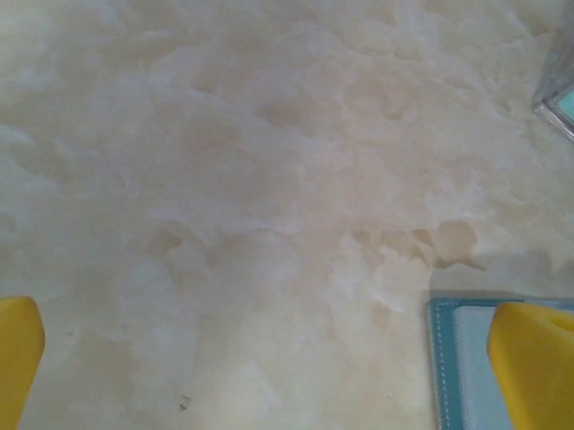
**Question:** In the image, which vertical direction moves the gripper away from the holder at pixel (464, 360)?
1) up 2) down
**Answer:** 1)

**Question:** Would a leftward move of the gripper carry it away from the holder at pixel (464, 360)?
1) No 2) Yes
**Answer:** 2)

